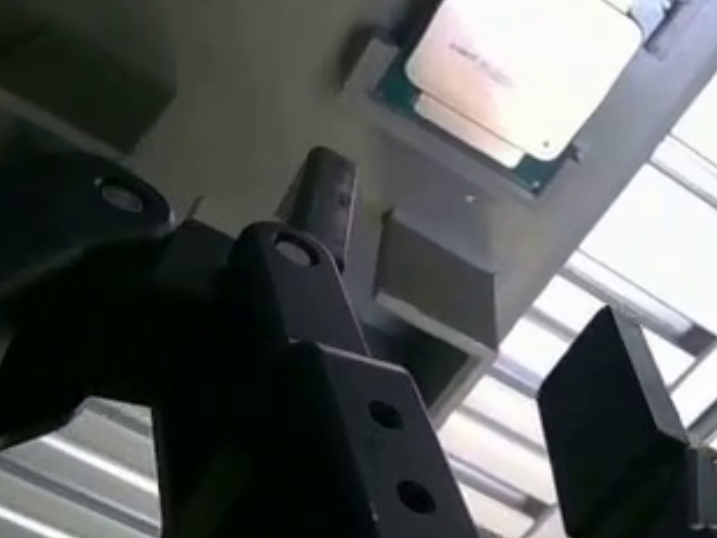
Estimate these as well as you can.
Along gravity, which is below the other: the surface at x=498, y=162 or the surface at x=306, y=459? The surface at x=498, y=162.
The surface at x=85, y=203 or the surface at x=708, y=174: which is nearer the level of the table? The surface at x=708, y=174.
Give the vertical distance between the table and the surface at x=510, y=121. 1.9 centimetres.
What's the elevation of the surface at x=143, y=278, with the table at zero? 13.0 centimetres.
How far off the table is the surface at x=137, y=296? 13.2 centimetres.
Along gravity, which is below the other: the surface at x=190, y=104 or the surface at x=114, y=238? The surface at x=190, y=104.
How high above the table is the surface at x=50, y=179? 12.4 centimetres.
